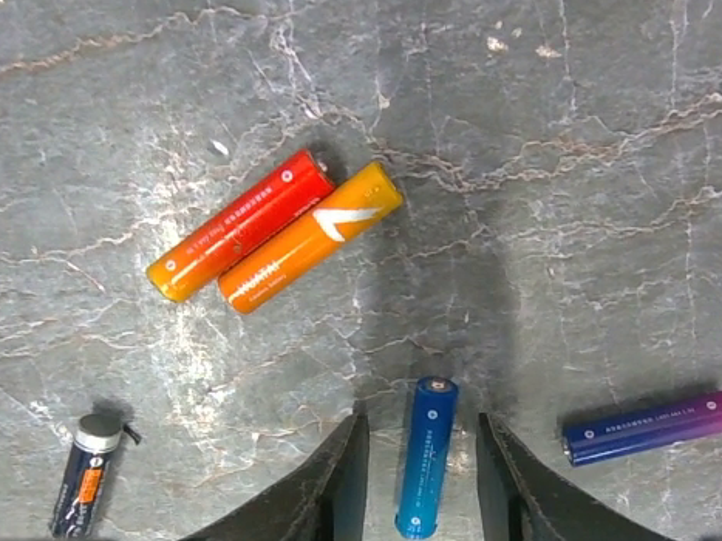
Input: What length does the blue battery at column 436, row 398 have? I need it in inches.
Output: I'd put the blue battery at column 436, row 398 at 1.7 in.
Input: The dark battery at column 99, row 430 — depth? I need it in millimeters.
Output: The dark battery at column 99, row 430 sits about 140 mm away.
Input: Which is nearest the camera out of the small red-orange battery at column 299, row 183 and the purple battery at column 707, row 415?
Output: The small red-orange battery sits closer.
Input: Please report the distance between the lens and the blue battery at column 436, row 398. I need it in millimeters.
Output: The depth is 145 mm.
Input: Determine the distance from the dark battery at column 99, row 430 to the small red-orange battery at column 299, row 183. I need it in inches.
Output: It's about 3.0 in.
